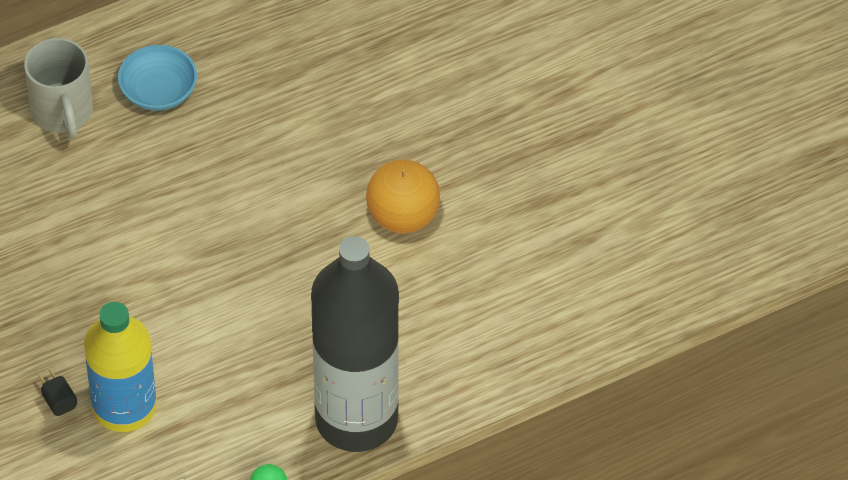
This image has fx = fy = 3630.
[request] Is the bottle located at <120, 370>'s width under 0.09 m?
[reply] Yep
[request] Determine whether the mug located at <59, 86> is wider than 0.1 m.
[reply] Nope
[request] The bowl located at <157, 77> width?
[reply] 0.09 m
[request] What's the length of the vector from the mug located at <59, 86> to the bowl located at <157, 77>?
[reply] 0.15 m
